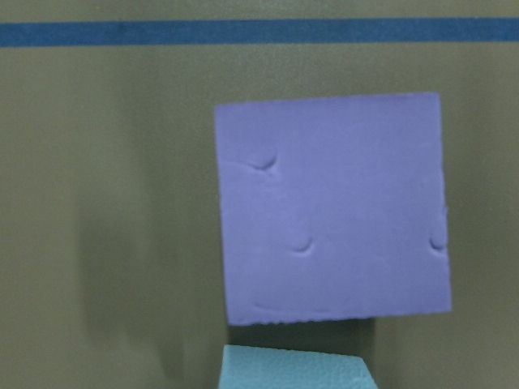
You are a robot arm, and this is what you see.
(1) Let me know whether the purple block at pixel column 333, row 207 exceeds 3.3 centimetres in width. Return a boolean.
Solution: True
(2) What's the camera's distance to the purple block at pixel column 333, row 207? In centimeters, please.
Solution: 10.1 centimetres.
